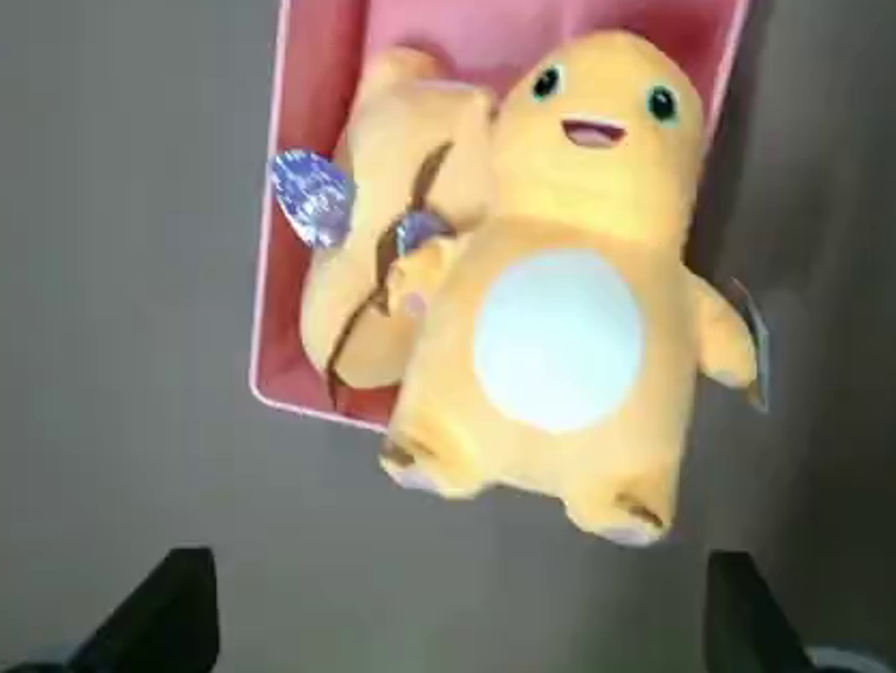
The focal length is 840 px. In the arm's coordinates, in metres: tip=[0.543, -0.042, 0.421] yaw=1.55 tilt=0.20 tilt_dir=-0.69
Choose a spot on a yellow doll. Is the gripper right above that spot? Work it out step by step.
Yellow doll: at (566, 335)
Going straight down, the gripper lands at: (568, 260)
Offset right in the picture: about 0.002 m
Offset up in the picture: about -0.028 m
Picture right, in the arm's axes = (cos(yaw), sin(yaw)) = (cos(1.55), sin(1.55)) = (0.021, 1.000)
Picture up, in the arm's axes = (-sin(yaw), cos(yaw)) = (-1.000, 0.021)
Move = offset right * picture right + offset up * picture up = 0.002 * (0.021, 1.000) + (-0.028) * (-1.000, 0.021) = (0.028, 0.001) m
Target = tip + move = (0.543, -0.042) + (0.028, 0.001) = (0.571, -0.041) m
Distance to move = sqrt(0.028^2 + 0.001^2) = 0.028 m
Lined up (within 0.02 m)? 0.028 >= 0.02, so no
